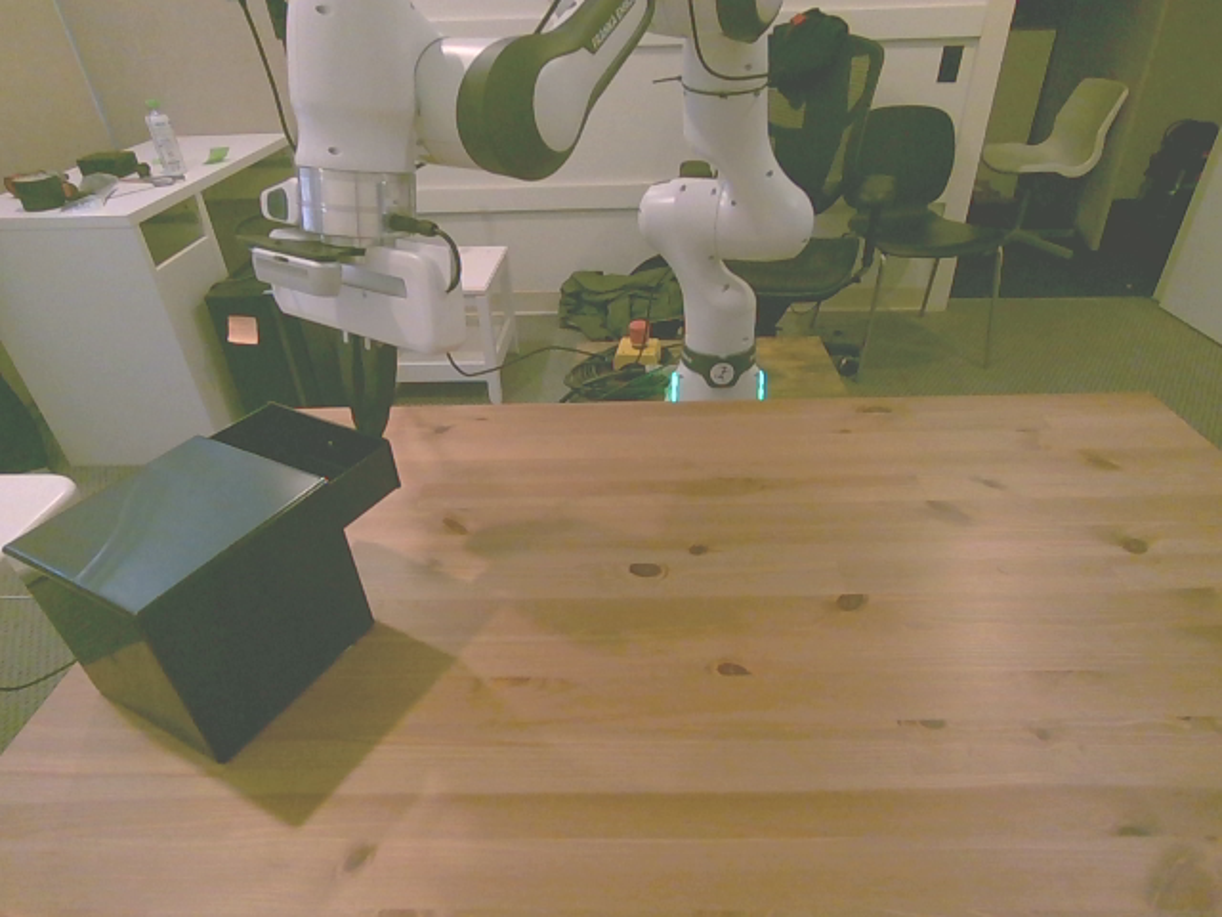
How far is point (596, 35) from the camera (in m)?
0.576
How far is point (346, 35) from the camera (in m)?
0.497
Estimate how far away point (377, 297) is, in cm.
56.9
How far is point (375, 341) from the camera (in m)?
0.596
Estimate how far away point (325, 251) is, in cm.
56.6
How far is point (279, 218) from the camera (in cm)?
58.3
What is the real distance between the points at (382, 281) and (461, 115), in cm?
13.3
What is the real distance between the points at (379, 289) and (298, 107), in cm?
13.2
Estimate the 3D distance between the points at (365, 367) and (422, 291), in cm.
10.7
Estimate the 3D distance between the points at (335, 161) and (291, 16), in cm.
9.4
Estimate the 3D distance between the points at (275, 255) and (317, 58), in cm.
17.5
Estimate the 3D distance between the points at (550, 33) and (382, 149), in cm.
14.7
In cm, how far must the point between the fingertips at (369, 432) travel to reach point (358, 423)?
1.5
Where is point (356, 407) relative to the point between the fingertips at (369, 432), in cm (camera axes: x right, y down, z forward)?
-0.6, -2.0, -1.7
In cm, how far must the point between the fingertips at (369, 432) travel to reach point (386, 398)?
3.7
